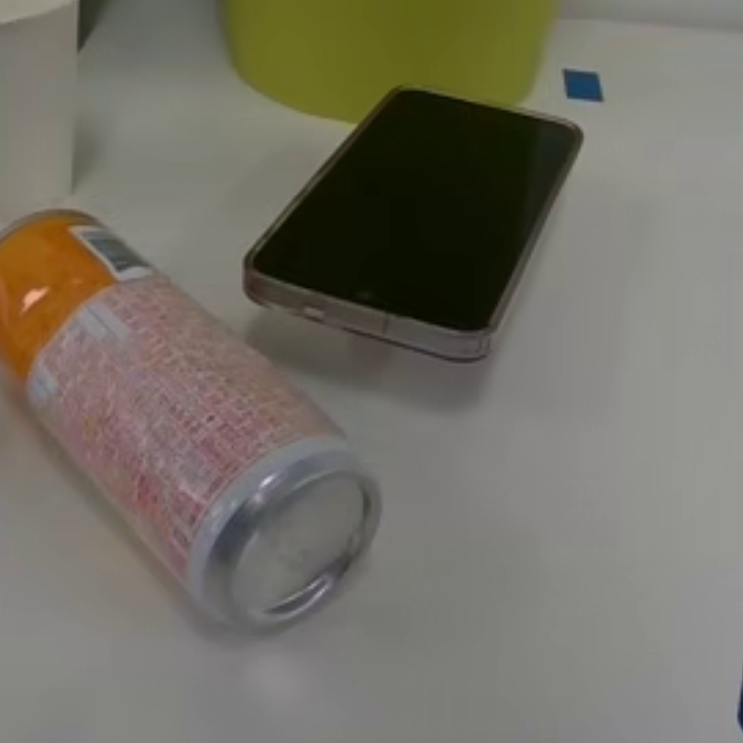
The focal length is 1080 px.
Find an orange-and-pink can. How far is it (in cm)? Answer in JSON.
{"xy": [202, 447], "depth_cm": 24.8}
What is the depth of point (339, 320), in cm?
31.8
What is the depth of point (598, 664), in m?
0.267
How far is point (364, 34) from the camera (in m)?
0.475
